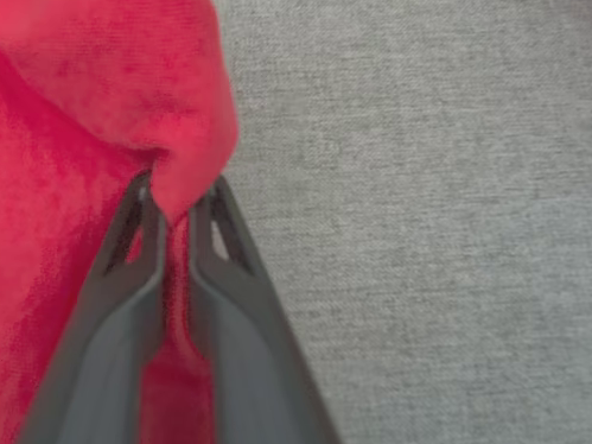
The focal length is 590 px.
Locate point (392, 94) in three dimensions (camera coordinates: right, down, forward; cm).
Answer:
(2.7, -3.6, 17.3)

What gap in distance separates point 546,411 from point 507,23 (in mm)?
105

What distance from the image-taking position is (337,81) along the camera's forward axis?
0.562 feet

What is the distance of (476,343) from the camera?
0.526 ft

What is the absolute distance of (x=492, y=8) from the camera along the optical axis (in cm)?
18.4

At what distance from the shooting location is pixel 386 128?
0.17m

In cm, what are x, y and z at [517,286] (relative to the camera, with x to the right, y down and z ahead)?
(5.3, 1.5, 16.5)

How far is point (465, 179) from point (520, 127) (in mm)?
23

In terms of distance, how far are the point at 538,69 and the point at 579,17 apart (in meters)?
0.02

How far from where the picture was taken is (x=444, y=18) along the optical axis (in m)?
0.18

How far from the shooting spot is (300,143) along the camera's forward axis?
16.6cm

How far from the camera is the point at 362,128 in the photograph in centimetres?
16.9

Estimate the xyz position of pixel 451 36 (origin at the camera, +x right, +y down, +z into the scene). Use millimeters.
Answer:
(45, -55, 180)

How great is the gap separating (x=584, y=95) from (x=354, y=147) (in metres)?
0.07

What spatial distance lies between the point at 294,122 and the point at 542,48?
0.07 metres

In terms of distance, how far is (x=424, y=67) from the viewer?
0.18m

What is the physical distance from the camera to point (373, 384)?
6.10 inches

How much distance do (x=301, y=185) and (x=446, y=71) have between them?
5.4 centimetres
